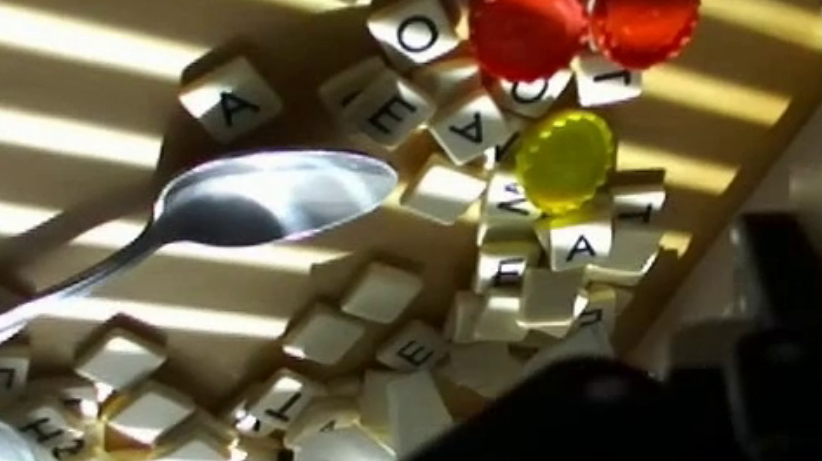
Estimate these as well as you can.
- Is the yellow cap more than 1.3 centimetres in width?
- yes
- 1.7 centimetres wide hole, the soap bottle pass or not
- The camera can't see the soap bottle from here.
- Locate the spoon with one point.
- (262, 200)
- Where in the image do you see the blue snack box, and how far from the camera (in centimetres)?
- The camera can't see the blue snack box from here.
